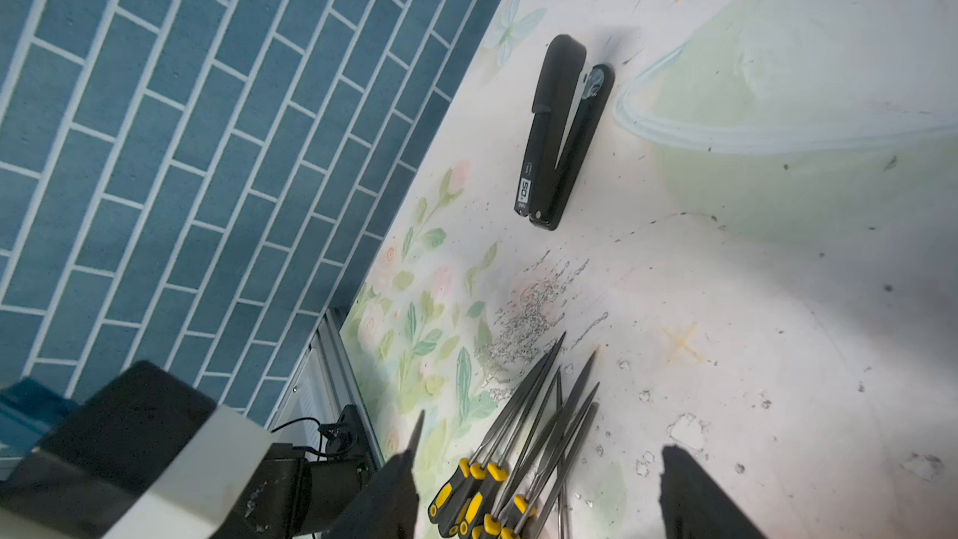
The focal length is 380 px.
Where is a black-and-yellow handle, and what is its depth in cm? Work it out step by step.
Pixel: (461, 472)
Endpoints: (429, 519), (469, 460)
Apparent size = sqrt((469 - 429)**2 + (519 - 460)**2) = 71 px
True size ~ 6.1 cm
Depth = focal length * true size / apparent size = 380 * 6.1 / 71 = 32.6 cm
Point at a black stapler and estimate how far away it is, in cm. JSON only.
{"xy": [550, 167], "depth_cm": 33.0}
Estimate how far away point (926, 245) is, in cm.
18.0
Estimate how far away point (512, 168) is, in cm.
40.5
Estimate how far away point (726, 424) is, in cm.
21.3
